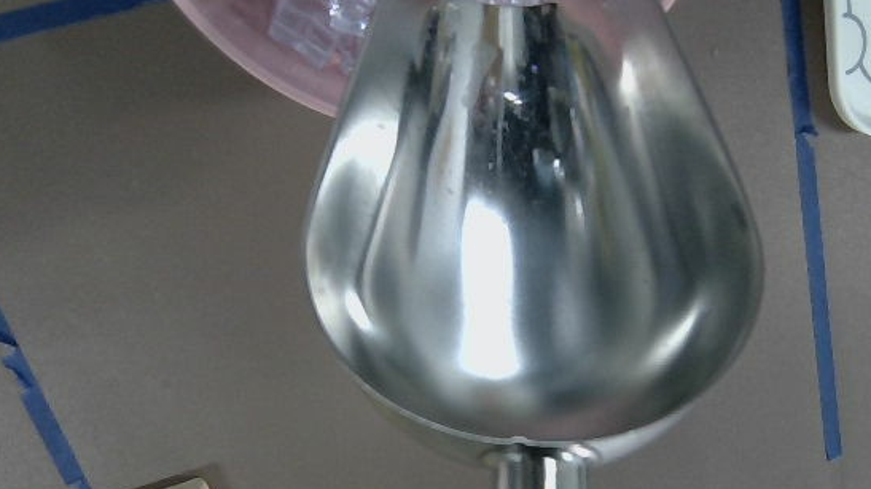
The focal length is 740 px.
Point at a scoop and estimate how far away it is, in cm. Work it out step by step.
Location: (534, 268)
Opposite edges: (380, 405), (756, 245)
Size in the image = sqrt((756 - 380)**2 + (405 - 245)**2) = 409 px
True size ~ 8.4 cm
Depth = focal length * true size / size in the image = 740 * 8.4 / 409 = 15.2 cm
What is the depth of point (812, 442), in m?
0.43
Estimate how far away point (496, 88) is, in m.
0.15
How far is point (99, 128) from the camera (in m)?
0.32
